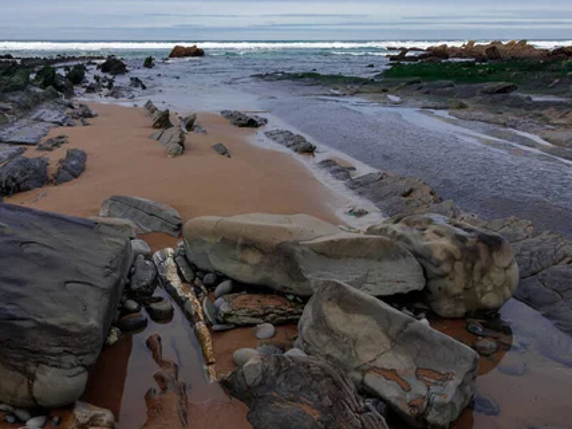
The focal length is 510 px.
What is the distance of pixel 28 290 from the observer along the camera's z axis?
320 centimetres

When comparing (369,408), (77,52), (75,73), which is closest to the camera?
(369,408)

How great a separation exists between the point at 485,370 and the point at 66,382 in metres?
2.97

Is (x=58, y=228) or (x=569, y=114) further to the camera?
(x=569, y=114)

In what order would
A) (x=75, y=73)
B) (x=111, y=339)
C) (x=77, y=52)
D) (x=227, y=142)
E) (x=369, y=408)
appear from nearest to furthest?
(x=369, y=408) < (x=111, y=339) < (x=227, y=142) < (x=75, y=73) < (x=77, y=52)

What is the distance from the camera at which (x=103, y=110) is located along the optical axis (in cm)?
1772

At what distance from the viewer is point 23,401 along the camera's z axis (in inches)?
114

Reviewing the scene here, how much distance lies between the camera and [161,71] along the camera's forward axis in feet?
135

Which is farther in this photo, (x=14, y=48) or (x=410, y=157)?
(x=14, y=48)

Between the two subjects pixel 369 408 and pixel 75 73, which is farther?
pixel 75 73

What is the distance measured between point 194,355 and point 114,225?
2.03 metres

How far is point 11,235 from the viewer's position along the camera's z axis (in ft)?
12.3

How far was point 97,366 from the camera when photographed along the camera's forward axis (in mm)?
3576

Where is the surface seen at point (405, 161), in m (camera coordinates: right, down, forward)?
(2.62, -1.17, 11.26)

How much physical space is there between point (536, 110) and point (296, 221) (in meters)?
16.2

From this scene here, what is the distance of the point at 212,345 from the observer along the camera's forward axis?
13.1 ft

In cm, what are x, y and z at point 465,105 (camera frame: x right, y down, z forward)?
(729, -444, 2078)

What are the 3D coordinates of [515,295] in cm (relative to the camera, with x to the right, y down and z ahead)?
(234, 82, 528)

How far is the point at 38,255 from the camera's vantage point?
3612 mm

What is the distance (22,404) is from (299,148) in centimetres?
964

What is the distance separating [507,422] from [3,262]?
3.49 m

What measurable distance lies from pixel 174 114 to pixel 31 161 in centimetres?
855

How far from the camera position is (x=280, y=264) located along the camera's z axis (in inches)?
175
